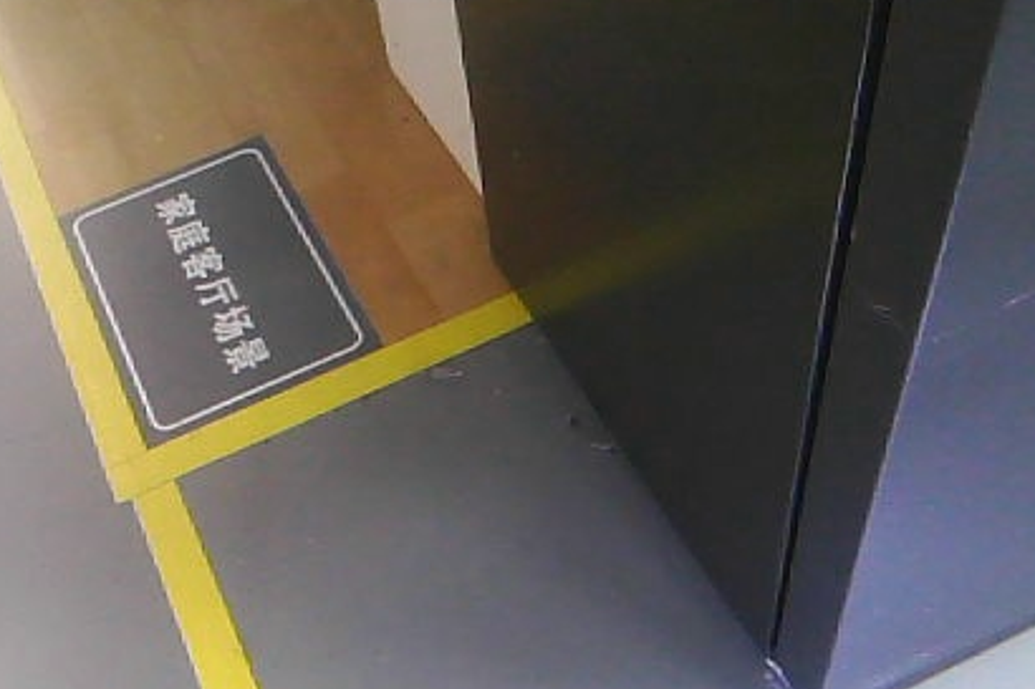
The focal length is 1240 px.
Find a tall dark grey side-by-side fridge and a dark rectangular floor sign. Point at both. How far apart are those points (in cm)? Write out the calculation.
Tall dark grey side-by-side fridge: pixel (978, 288), depth ≈ 65.2 cm
Dark rectangular floor sign: pixel (218, 283), depth ≈ 152.6 cm
Offset across the image ≈ 57.6 cm
Depth offset = 152.6 - 65.2 = 87.4 cm
Distance = √(offset across the image² + depth offset²) = √(57.6² + 87.4²) = 104.7 cm
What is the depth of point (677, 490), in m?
1.159
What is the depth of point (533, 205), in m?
1.183
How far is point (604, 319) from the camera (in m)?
1.134
